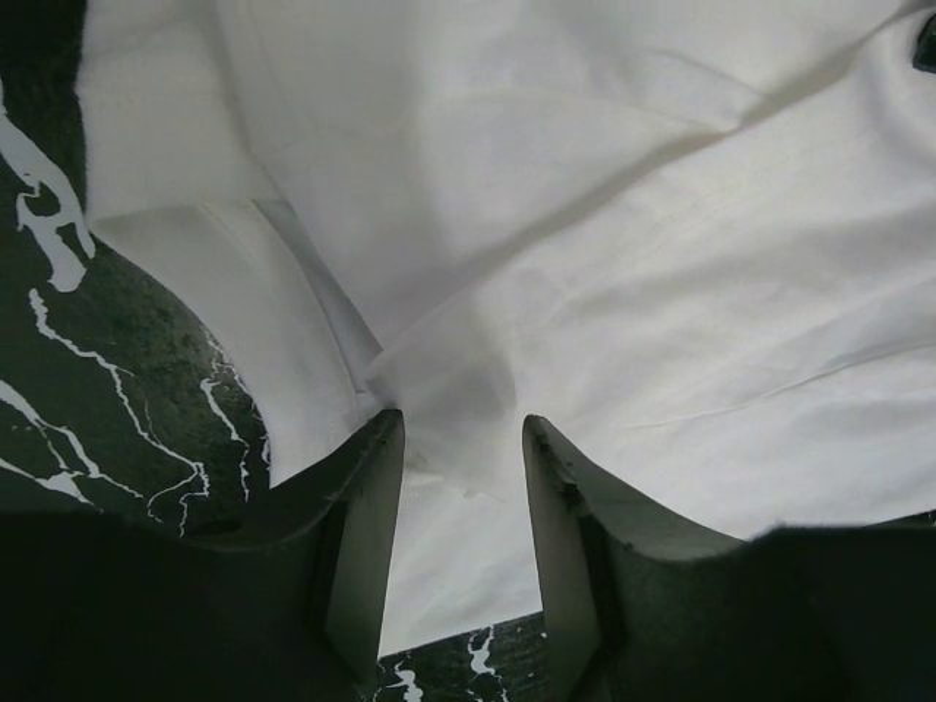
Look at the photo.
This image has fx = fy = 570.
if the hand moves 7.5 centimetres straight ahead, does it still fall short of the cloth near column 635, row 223 no
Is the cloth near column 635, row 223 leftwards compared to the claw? no
